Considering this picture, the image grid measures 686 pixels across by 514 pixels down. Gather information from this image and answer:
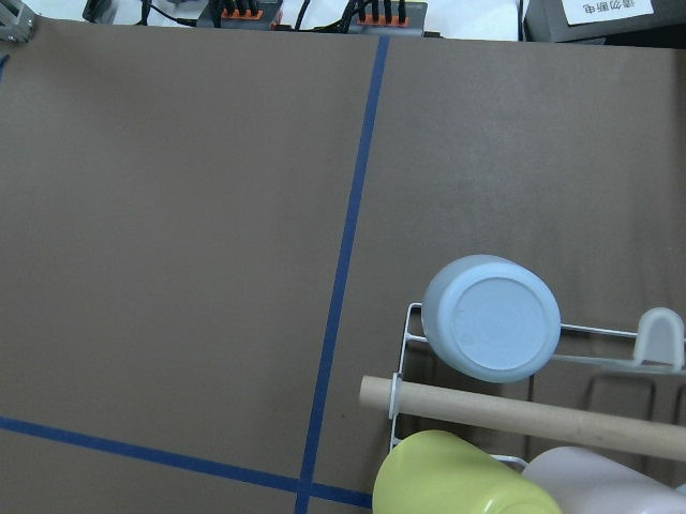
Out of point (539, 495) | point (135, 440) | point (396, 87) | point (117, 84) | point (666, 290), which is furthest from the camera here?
point (117, 84)

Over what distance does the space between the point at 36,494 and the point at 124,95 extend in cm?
36.8

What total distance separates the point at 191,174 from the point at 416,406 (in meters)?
0.331

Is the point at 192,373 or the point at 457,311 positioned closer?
the point at 457,311

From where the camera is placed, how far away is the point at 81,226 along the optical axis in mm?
463

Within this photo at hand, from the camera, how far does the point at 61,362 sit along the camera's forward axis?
1.419ft

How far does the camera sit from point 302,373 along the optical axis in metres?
0.401

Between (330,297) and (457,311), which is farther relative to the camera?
(330,297)

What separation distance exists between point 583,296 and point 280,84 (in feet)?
1.065

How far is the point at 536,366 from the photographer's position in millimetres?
231

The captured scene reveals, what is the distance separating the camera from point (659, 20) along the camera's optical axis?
1.534 ft

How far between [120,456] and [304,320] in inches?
7.36

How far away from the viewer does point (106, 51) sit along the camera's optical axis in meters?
0.507

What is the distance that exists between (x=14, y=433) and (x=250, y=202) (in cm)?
28.3

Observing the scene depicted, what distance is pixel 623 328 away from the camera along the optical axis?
374mm

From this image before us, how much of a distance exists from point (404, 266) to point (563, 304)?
12.6 centimetres

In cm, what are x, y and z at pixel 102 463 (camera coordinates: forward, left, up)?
(40.6, 19.9, -17.1)

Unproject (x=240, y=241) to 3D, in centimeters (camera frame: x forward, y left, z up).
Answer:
(43.7, 9.1, 1.2)

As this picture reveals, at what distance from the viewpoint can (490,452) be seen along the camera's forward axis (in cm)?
36.5

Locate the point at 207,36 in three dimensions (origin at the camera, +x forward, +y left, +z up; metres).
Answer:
(0.493, 0.136, 0.218)

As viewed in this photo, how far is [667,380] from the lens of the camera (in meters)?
0.361

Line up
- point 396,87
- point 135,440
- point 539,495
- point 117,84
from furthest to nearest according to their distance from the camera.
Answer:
point 117,84
point 396,87
point 135,440
point 539,495

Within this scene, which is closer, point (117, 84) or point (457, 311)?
point (457, 311)
